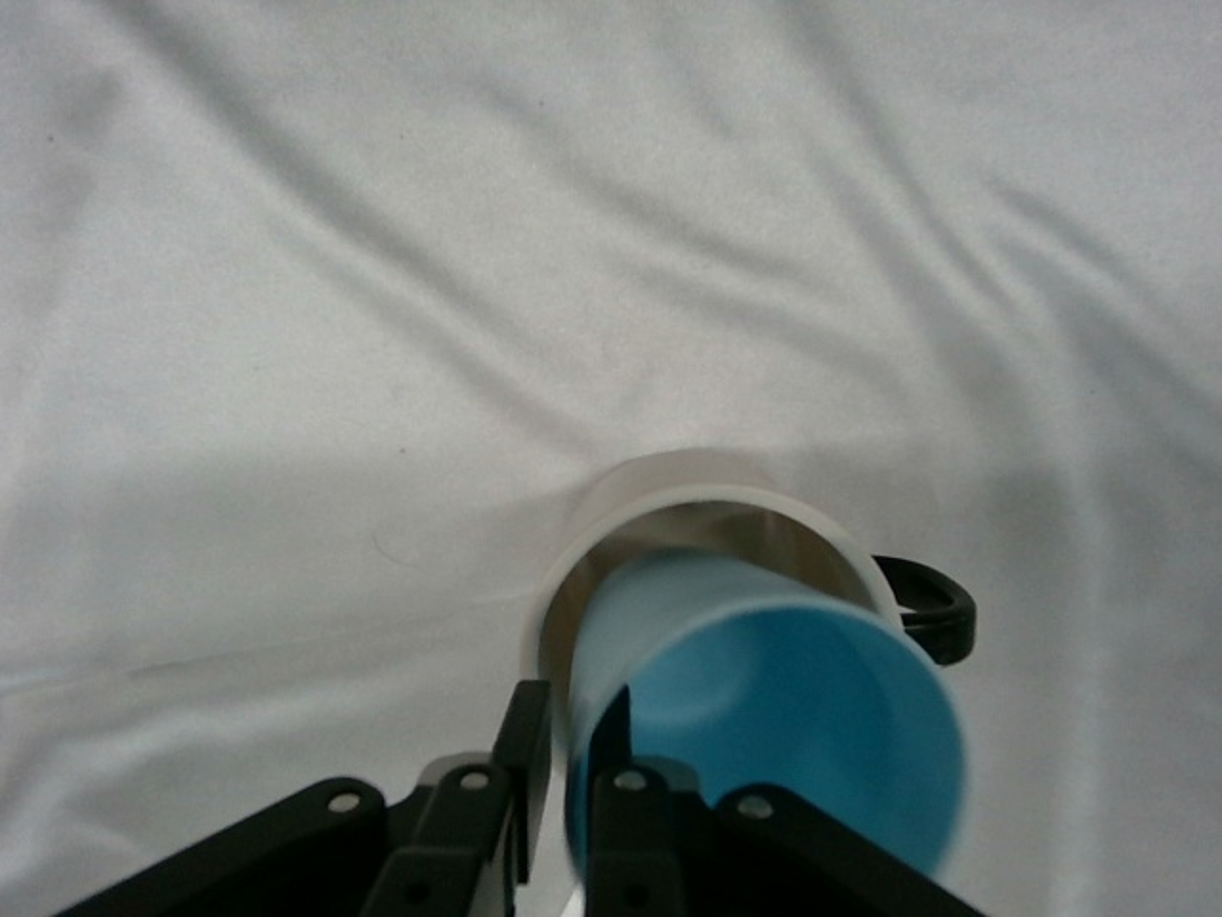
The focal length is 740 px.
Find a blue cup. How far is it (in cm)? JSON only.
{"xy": [766, 679], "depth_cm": 20.1}
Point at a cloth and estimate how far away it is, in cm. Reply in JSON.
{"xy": [363, 276], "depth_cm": 25.0}
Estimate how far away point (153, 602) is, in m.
0.269
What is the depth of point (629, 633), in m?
0.158
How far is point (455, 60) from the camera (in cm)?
23.9
